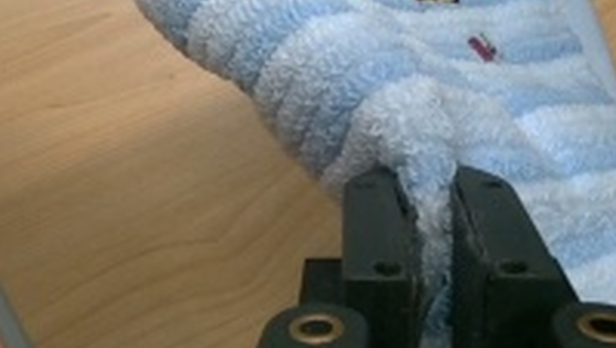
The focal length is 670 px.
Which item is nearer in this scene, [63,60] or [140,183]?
[140,183]

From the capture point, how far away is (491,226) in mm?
86

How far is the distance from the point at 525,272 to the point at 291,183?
224mm

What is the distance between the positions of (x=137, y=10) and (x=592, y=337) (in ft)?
1.138

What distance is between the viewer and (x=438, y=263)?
0.097 metres

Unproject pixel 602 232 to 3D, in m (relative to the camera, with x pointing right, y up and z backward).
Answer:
(0.059, -0.012, -0.129)

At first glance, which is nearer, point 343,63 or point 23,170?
point 343,63

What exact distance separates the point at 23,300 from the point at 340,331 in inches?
8.54

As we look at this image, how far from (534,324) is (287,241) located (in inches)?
8.03

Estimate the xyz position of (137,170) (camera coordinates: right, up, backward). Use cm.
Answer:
(-7.4, 0.1, -29.9)

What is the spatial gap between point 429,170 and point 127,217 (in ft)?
0.666

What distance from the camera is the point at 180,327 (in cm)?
25.0

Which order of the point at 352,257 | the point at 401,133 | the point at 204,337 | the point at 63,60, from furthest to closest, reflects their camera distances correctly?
the point at 63,60, the point at 204,337, the point at 401,133, the point at 352,257

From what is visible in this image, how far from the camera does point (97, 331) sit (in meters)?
0.248

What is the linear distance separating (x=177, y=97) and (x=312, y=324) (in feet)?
0.890

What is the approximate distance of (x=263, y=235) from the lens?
279 mm

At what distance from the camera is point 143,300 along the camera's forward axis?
25.7 cm

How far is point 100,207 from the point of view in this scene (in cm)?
28.5

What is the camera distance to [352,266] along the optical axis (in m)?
0.079

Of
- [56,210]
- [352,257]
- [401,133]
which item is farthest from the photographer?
[56,210]

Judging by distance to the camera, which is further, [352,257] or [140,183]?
[140,183]

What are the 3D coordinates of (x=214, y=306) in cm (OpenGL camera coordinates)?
(-3.5, -5.0, -25.7)

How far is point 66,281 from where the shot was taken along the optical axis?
261 mm
